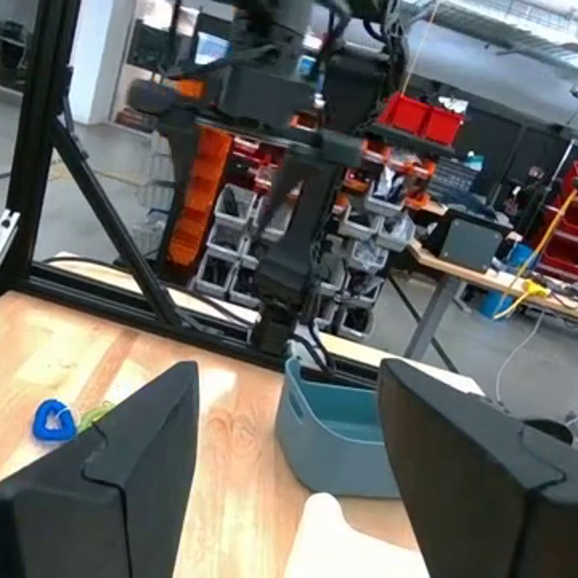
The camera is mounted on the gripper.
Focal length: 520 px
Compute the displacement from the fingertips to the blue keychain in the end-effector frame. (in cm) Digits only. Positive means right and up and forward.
(-18.2, -21.6, 31.9)
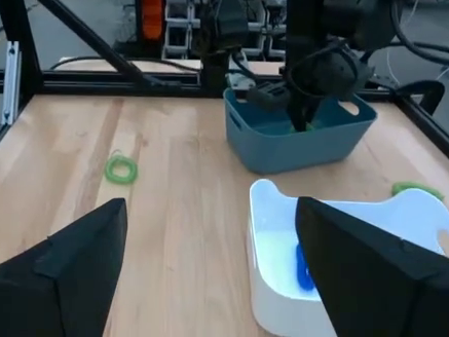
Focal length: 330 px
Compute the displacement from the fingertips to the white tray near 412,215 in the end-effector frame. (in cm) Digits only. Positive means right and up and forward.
(24.7, -13.3, 21.8)
